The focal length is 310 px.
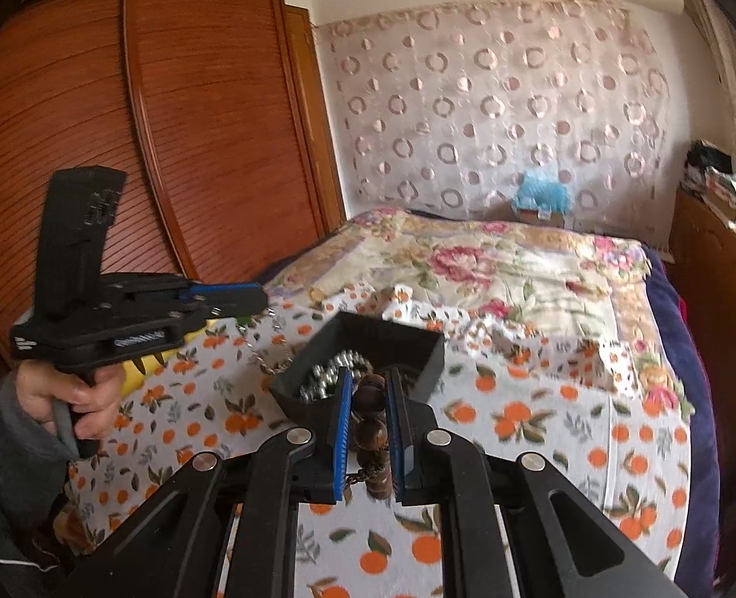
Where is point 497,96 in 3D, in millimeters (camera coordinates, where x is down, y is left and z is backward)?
(-1227, -778, -1432)

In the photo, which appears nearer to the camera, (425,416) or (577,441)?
(425,416)

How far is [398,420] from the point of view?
87mm

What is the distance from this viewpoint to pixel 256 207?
3.584ft

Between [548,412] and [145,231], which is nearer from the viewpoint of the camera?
[548,412]

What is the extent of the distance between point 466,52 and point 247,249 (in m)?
1.699

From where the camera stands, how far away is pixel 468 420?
0.263m

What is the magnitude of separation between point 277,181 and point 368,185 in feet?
3.913

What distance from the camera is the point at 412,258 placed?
1.161 meters

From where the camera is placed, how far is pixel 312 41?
1.633 metres

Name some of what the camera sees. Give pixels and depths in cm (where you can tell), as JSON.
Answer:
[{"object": "brown wooden bead bracelet", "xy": [372, 434]}, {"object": "silver chain", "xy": [276, 353]}, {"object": "black box", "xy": [410, 345], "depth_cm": 30.9}, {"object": "wooden wardrobe", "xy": [147, 142], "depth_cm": 63.5}]

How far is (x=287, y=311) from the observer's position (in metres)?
0.465

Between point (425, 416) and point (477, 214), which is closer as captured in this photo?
point (425, 416)

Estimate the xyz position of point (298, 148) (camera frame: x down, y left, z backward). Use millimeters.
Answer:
(-661, 306, -1201)

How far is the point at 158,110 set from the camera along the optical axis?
633 millimetres

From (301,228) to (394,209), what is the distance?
1.613ft

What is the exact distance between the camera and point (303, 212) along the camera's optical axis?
1.324 metres

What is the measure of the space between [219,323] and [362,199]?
202.4 cm
